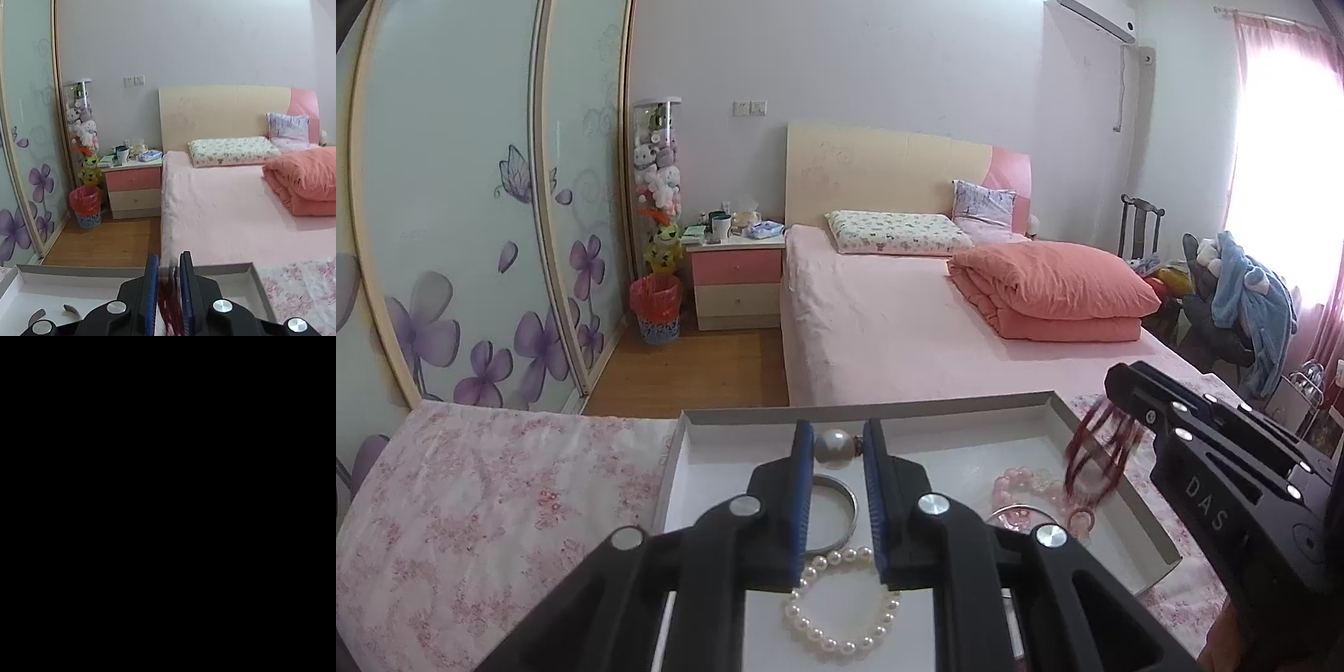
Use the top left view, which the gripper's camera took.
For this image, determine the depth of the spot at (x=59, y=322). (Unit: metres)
0.221 metres

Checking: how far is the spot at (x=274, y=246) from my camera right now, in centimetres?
81.1 centimetres

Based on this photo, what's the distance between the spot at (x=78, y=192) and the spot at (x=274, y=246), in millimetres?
1583 millimetres

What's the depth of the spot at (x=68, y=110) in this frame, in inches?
73.1 inches

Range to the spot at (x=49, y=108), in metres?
1.812 metres

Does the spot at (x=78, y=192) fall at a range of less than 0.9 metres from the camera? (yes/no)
no

